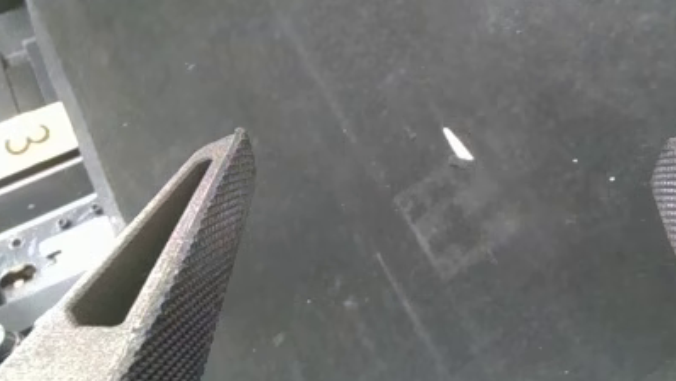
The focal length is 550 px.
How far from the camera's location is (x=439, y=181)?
10.61 inches

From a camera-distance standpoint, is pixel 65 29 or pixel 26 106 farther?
pixel 26 106

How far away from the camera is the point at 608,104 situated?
9.41 inches

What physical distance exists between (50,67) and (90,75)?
0.054 metres

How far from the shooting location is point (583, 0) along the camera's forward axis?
25.6cm

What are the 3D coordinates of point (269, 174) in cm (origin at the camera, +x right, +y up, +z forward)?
(-3.7, 0.9, 31.9)

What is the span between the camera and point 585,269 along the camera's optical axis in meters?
0.228

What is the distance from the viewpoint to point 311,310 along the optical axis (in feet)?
0.940

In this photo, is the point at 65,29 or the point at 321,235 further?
the point at 65,29

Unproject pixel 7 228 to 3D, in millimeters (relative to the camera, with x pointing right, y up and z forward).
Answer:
(-247, -29, 452)

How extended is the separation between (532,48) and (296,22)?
14.4 centimetres

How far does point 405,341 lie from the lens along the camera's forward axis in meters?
0.259

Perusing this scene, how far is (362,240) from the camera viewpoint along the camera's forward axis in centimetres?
28.2

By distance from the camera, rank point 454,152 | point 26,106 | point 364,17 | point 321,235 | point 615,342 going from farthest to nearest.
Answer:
point 26,106 > point 364,17 > point 321,235 > point 454,152 > point 615,342

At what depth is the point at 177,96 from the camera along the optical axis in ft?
1.202

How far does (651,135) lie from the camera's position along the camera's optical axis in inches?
8.95

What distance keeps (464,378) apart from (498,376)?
0.61 inches

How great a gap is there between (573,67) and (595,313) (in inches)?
4.53

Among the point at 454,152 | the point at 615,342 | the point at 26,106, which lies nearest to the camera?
the point at 615,342

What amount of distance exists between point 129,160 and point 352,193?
6.42 inches

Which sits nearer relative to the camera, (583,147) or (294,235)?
(583,147)

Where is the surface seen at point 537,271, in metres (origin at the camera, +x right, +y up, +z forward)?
(0.089, -0.036, 0.237)

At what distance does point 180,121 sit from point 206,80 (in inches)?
1.18
